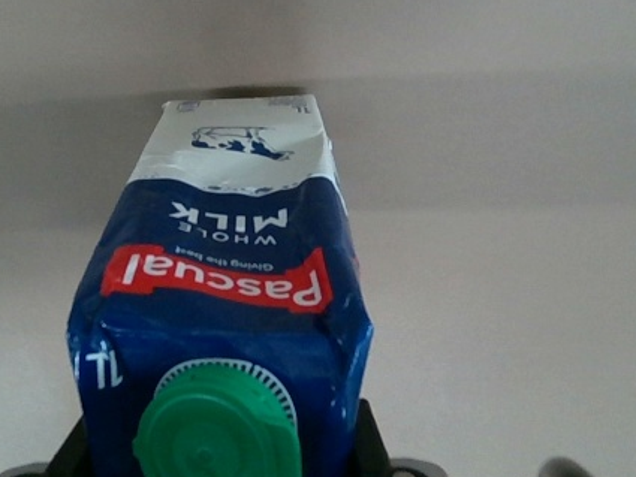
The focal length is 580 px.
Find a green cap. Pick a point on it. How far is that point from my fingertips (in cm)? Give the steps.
Where the fingertips would meet: at (228, 422), depth ~ 16.4 cm
Green cap: at (214, 444), depth ~ 11.0 cm
Forward = object depth - fingertip depth = 11.0 - 16.4 = -5.4 cm
Right of the fingertips ~ 0.1 cm
Down from the fingertips ~ -1.5 cm
Distance = sqrt(forward**2 + right**2 + down**2) = sqrt((-5.4)**2 + 0.1**2 + (-1.5)**2) = 5.6 cm
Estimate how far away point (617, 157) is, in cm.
31.9
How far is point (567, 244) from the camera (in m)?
0.352
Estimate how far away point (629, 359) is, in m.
0.401
